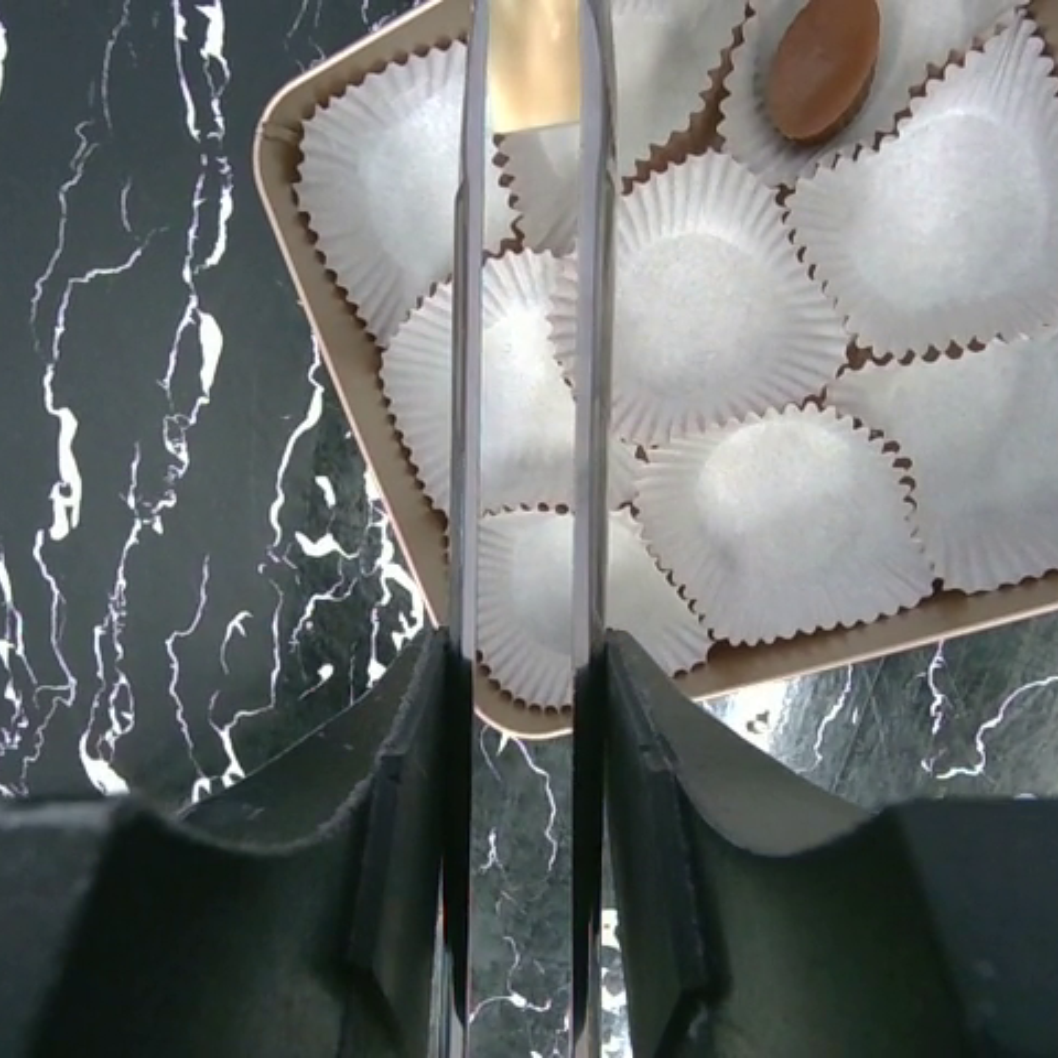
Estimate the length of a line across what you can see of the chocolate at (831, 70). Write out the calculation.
True size ≈ 2.3 cm
Edge pixels: (777, 55), (870, 81)
Size in pixels = √((870 - 777)² + (81 - 55)²) = 97 px
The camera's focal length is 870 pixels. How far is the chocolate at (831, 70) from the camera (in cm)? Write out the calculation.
Distance = focal length · true size / size in pixels = 870 · 2.3 / 97 = 20.6 cm
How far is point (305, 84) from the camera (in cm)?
21.6
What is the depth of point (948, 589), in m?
0.22
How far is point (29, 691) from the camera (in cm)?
35.7
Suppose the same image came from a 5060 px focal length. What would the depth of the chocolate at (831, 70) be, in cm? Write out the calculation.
Distance = focal length · true size / size in pixels = 5060 · 2.3 / 97 = 120.0 cm
